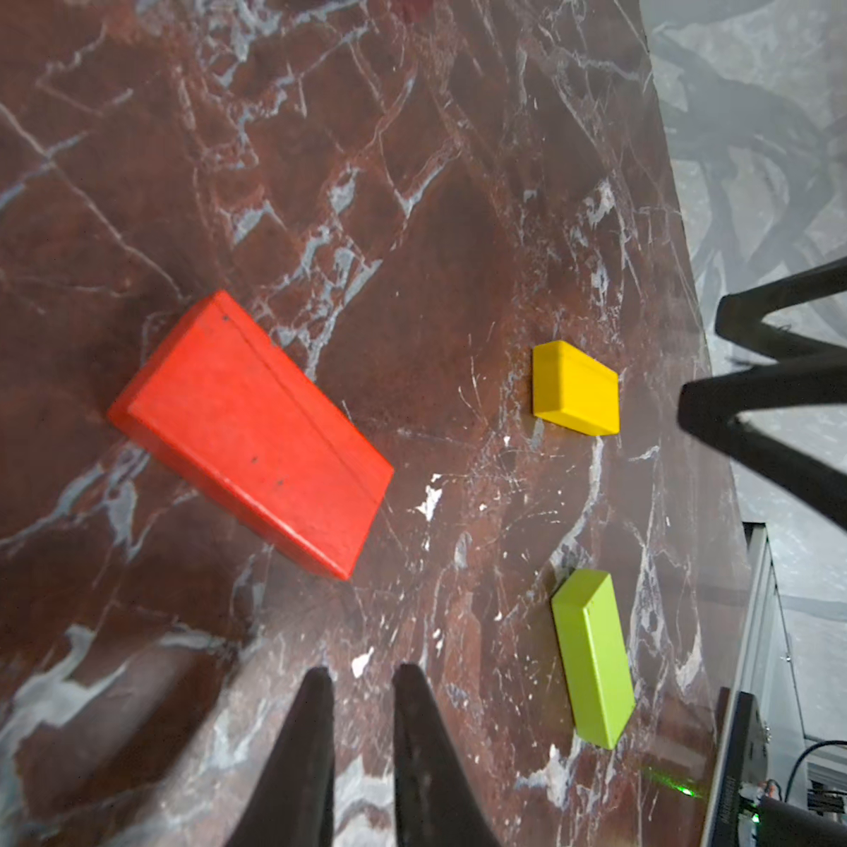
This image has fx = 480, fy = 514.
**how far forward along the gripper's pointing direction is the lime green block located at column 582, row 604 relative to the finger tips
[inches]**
approx. 3.1 inches

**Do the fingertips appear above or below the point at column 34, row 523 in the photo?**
below

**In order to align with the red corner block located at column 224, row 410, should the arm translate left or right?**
left

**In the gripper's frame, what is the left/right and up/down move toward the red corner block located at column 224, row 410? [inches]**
left by 1.1 inches, up by 1.9 inches

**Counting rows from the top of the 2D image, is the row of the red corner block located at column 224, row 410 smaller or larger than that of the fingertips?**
smaller

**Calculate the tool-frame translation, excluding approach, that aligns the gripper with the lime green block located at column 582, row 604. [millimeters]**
right by 88 millimeters, down by 61 millimeters

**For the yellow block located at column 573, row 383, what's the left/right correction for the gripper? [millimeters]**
right by 89 millimeters

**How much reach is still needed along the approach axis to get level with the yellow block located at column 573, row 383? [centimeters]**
approx. 12.5 centimeters

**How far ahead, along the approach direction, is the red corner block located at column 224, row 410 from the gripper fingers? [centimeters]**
approx. 2.1 centimeters

